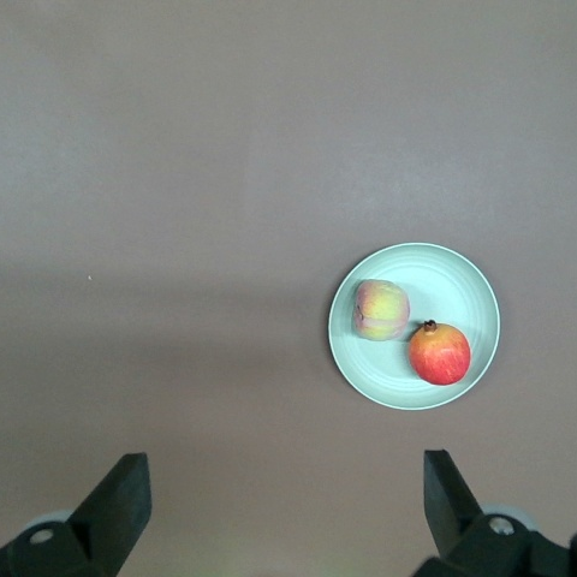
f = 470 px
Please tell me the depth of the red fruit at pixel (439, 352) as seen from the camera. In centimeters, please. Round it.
Somewhere near 58 centimeters.
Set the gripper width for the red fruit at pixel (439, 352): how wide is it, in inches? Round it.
It measures about 3 inches.
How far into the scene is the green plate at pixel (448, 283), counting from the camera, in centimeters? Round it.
That's 63 centimeters.
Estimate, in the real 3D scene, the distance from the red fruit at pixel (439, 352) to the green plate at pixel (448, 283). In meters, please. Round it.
Around 0.10 meters, point to point.
